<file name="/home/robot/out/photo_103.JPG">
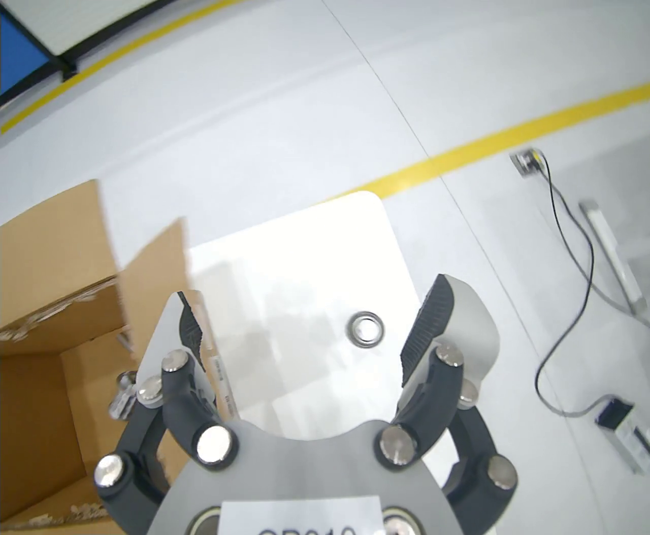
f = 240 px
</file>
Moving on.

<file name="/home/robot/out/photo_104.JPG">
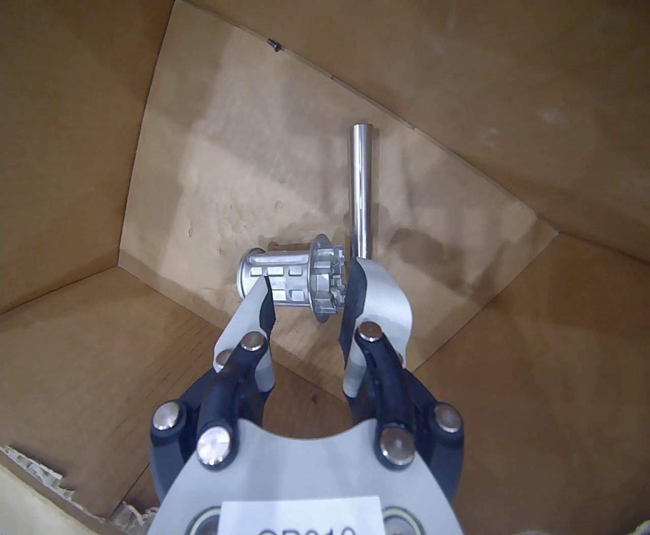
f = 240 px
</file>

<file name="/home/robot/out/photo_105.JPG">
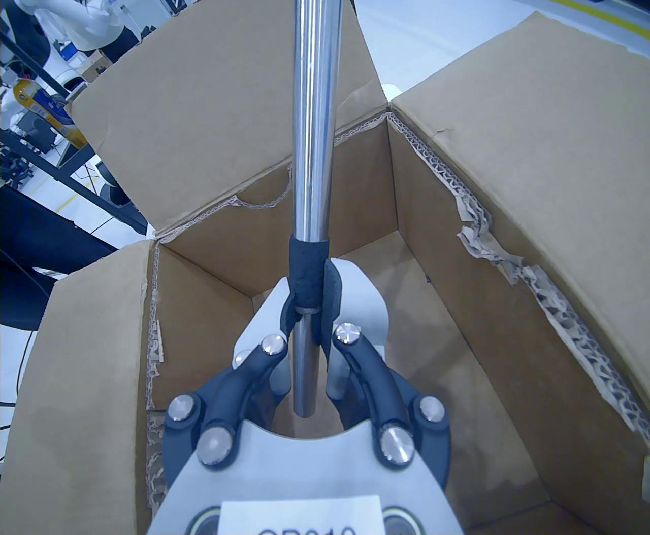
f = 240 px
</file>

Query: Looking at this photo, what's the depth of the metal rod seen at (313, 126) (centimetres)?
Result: 7.9
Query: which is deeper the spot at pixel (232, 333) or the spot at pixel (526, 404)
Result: spot at pixel (232, 333)
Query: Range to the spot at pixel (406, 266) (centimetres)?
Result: 27.9
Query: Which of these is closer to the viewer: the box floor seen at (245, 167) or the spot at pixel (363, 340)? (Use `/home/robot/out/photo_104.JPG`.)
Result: spot at pixel (363, 340)
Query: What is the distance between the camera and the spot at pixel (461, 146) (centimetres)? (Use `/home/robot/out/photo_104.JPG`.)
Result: 12.9
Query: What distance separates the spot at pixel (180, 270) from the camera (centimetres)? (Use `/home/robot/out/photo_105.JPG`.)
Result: 21.8
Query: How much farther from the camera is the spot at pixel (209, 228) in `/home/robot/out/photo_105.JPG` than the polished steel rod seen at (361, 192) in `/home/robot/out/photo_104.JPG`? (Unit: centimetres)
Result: 6.4
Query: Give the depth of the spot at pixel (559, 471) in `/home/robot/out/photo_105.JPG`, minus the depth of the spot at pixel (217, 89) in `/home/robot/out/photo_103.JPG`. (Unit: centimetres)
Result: -109.7
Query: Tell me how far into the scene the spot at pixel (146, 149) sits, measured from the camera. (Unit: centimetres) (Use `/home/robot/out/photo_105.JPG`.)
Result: 19.6
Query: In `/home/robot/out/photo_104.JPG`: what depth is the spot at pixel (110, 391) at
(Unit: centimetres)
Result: 15.4
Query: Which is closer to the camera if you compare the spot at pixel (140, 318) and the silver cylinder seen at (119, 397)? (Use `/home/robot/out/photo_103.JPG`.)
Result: spot at pixel (140, 318)
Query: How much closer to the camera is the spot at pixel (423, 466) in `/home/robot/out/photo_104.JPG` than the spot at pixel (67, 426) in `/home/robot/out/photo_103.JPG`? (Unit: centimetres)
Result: 31.7
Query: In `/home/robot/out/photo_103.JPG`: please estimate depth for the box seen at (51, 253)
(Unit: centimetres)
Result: 25.2
